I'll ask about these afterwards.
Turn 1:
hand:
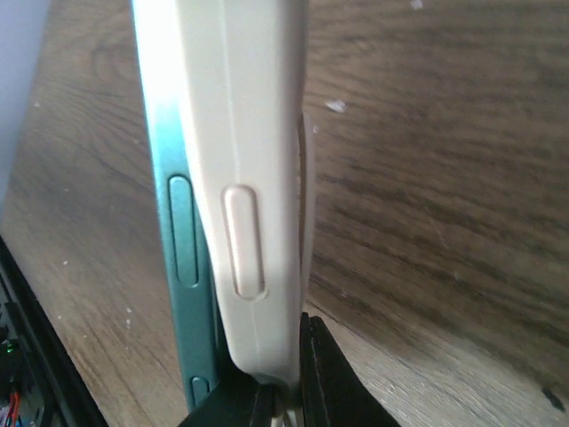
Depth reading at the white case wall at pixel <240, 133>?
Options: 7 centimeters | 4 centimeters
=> 4 centimeters
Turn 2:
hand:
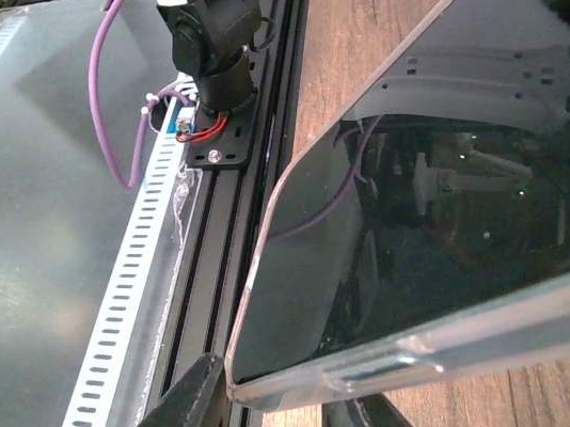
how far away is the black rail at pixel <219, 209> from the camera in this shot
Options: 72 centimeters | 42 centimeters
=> 42 centimeters
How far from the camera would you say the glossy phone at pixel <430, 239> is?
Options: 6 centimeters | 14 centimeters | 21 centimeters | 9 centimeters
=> 6 centimeters
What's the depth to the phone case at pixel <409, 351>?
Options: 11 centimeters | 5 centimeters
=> 5 centimeters
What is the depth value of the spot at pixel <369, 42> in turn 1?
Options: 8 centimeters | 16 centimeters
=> 16 centimeters
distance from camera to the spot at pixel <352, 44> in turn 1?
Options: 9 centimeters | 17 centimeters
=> 17 centimeters
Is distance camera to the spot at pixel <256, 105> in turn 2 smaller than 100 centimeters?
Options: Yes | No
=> Yes
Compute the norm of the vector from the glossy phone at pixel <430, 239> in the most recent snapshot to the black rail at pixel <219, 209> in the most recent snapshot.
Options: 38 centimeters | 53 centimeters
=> 38 centimeters
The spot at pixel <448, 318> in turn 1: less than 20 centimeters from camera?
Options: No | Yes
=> Yes
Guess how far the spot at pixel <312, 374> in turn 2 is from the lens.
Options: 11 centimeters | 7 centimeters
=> 7 centimeters
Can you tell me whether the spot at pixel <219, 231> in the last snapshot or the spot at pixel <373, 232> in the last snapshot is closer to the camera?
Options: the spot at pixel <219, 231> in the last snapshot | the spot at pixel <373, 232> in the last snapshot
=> the spot at pixel <373, 232> in the last snapshot
